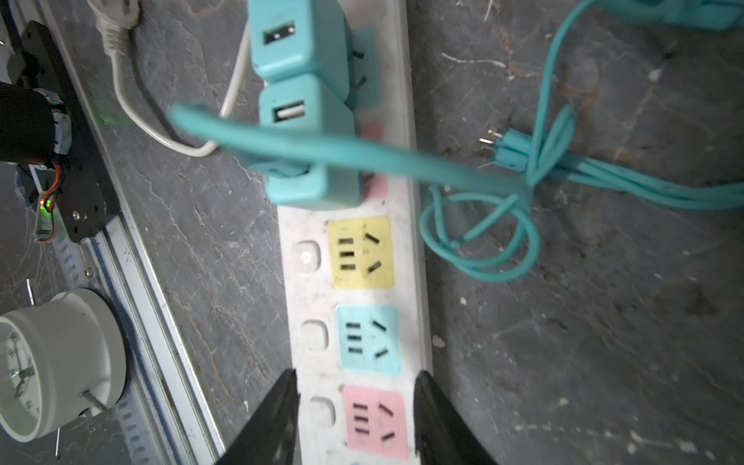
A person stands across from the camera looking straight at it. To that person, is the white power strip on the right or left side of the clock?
left
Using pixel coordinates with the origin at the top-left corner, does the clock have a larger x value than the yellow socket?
no
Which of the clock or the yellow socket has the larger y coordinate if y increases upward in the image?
the yellow socket
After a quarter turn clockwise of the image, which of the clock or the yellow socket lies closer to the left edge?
the clock
